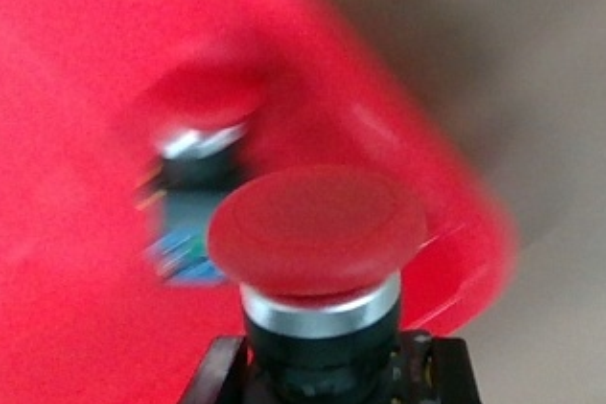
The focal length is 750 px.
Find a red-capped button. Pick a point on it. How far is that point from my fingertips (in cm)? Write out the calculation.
Where the fingertips would meet: at (337, 378), depth ≈ 16.4 cm
Red-capped button: at (303, 232), depth ≈ 12.7 cm
Forward = object depth − fingertip depth = 12.7 − 16.4 = -3.7 cm
Right of the fingertips ≈ -0.3 cm
Down from the fingertips ≈ -3.9 cm
Distance = √(forward² + right² + down²) = √((-3.7)² + (-0.3)² + (-3.9)²) = 5.4 cm
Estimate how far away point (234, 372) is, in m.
0.149
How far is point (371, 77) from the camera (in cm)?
26.7
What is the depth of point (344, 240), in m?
0.126
